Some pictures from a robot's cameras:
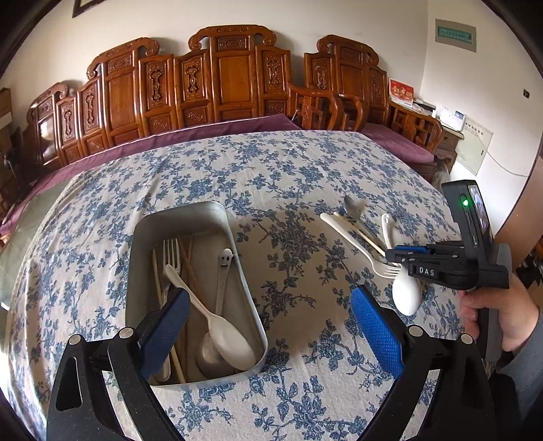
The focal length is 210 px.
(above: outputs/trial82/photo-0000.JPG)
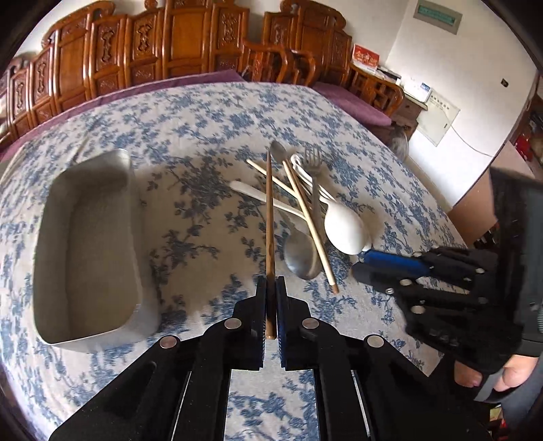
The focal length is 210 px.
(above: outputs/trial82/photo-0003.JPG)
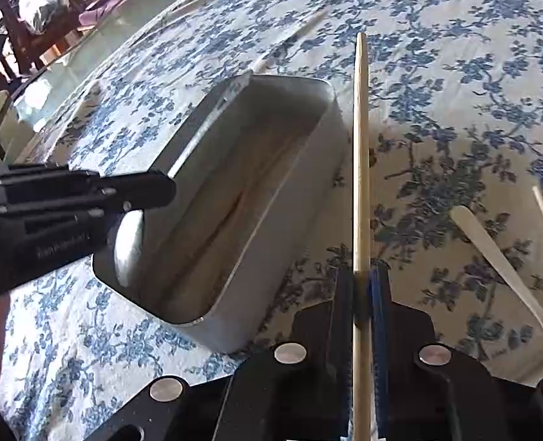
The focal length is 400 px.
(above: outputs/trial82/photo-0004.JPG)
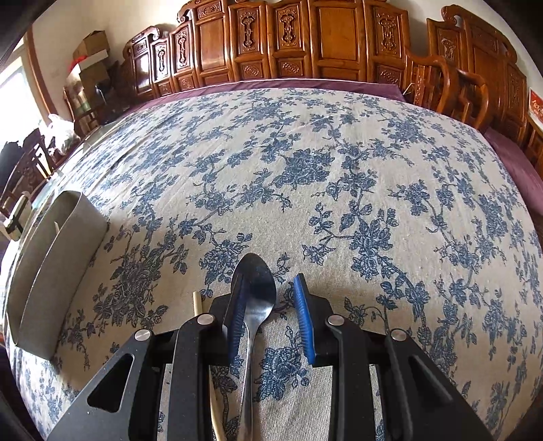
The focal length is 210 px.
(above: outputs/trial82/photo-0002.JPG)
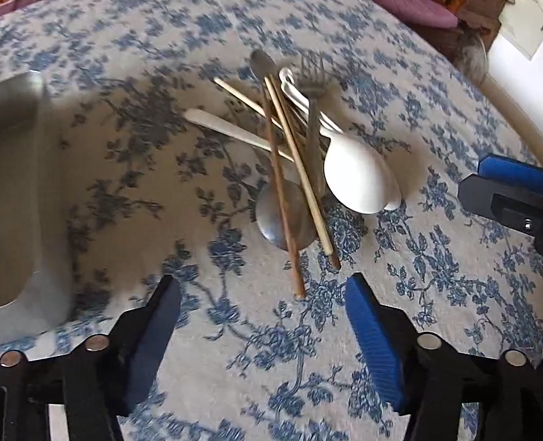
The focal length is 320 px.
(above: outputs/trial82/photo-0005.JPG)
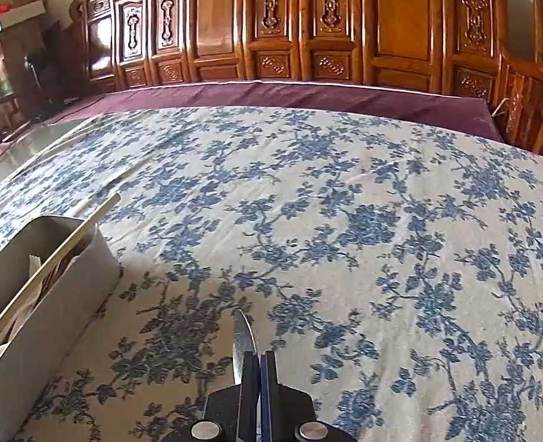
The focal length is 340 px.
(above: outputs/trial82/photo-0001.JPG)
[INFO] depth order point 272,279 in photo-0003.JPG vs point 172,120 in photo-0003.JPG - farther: point 172,120 in photo-0003.JPG
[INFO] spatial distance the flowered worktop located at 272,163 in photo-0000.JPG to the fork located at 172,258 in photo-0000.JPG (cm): 30.5
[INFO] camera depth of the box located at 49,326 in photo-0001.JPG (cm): 20.7
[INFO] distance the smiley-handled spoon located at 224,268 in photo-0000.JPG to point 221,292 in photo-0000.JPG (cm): 3.3
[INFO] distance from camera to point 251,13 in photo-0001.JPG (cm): 111.9
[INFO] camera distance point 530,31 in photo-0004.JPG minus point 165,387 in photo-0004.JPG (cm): 24.6
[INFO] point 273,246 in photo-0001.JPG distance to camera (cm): 30.1
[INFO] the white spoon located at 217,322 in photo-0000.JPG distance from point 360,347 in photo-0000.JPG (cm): 15.1
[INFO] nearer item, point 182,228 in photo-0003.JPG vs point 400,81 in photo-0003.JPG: point 182,228 in photo-0003.JPG
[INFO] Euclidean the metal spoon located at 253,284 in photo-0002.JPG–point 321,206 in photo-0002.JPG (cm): 8.7
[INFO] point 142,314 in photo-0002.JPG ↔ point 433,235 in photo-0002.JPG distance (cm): 23.7
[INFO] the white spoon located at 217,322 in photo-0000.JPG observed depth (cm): 18.0
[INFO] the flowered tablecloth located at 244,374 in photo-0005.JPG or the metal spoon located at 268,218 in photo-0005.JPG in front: flowered tablecloth
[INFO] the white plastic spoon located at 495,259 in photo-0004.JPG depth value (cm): 21.1
